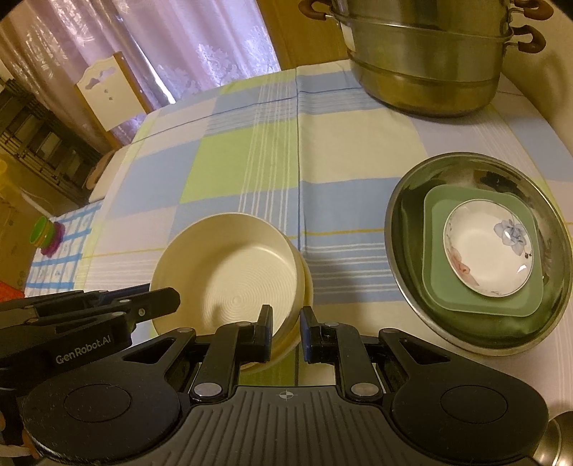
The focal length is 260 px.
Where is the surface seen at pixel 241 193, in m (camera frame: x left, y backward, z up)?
(0.058, -0.343, 0.070)

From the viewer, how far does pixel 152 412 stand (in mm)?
45

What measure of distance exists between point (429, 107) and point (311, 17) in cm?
22.9

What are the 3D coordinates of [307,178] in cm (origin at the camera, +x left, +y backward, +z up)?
(-2.8, -32.4, 8.5)

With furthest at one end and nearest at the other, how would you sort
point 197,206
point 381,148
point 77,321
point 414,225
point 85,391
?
1. point 197,206
2. point 381,148
3. point 414,225
4. point 77,321
5. point 85,391

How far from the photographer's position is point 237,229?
0.640 ft

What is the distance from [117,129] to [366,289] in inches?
70.55

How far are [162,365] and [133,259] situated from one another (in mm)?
334

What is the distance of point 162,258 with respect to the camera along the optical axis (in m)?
0.179

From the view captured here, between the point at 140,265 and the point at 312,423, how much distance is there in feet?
1.159

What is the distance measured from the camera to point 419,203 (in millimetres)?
246

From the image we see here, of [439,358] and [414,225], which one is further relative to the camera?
[414,225]

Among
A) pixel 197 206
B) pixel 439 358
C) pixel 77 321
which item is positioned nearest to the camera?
pixel 439 358

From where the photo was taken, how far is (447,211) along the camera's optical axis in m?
0.247

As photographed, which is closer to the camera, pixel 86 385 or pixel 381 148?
pixel 86 385

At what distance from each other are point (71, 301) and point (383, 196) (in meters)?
0.311

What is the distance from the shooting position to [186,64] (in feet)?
3.888

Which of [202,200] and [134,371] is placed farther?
[202,200]

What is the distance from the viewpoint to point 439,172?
24.6 centimetres

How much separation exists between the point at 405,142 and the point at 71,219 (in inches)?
54.61

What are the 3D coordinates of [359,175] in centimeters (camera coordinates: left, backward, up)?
(-8.9, -30.6, 8.6)

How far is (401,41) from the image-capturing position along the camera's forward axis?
0.752 feet

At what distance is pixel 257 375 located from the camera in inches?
9.01
